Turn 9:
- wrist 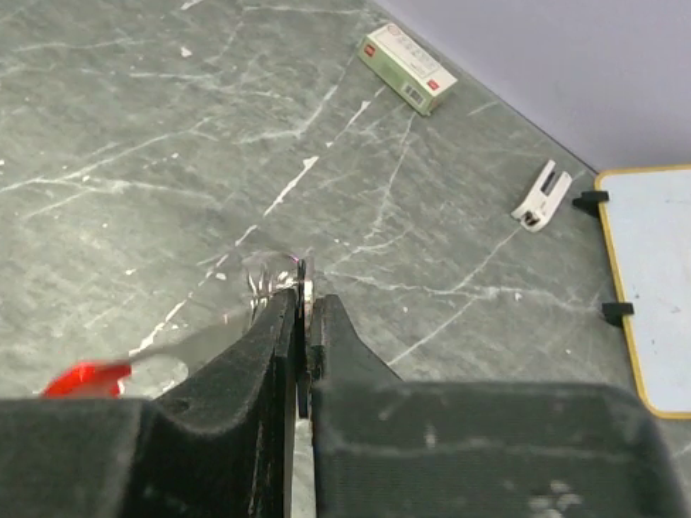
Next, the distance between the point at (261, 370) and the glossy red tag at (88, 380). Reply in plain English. approx 365 millimeters
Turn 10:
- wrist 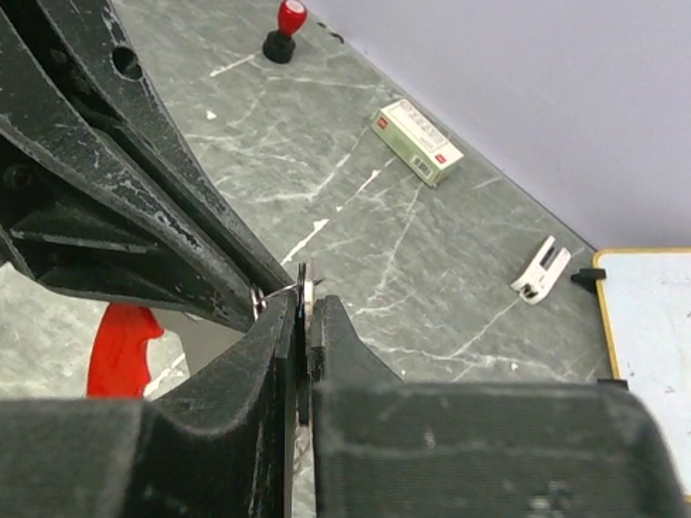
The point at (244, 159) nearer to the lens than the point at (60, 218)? No.
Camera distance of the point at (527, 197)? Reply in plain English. Maybe 779 millimeters.
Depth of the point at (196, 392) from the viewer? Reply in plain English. Somewhere near 81 millimeters.
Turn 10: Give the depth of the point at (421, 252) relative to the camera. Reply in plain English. It's 644 millimeters away.
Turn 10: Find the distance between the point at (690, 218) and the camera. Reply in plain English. Depth: 711 millimeters.
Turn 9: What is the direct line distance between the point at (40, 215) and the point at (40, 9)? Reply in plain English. 237 millimeters
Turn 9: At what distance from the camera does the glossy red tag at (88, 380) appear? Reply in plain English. The camera is 404 millimeters from the glossy red tag at (88, 380).
